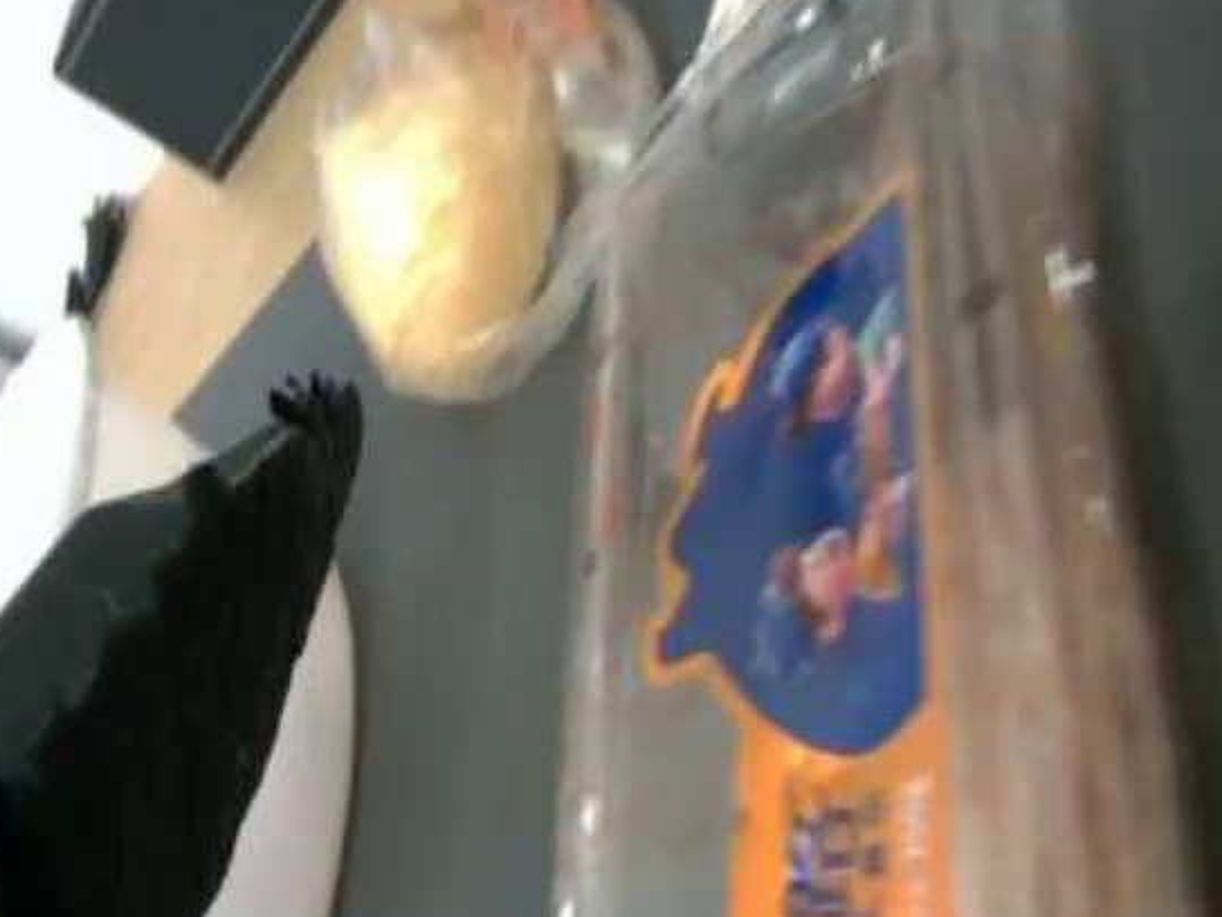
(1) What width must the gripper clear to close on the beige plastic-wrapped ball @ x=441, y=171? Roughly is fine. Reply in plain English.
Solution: A grasp on the beige plastic-wrapped ball @ x=441, y=171 requires a jaw opening of about 7 cm.
